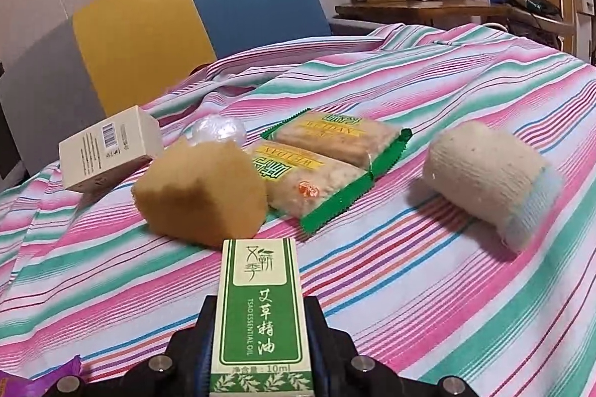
Operator: If you had to point to where the barcode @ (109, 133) isn't, would you point left or right of centre?
Robot: Right.
Operator: If the thicker yellow-ochre sponge block @ (204, 194) is nudged a bit to the right in the camera view, does the horizontal gap between it and the barcode shrink?
Robot: No.
Operator: Suppose a depth-based mist overlay is applied to the picture. Which of the barcode or the thicker yellow-ochre sponge block @ (204, 194) would be hidden more by the mist?
Robot: The barcode.
Operator: With a depth crop keeping only points closer than some threshold, which of the barcode or the thicker yellow-ochre sponge block @ (204, 194) could be kept while the other is removed?
Robot: The thicker yellow-ochre sponge block.
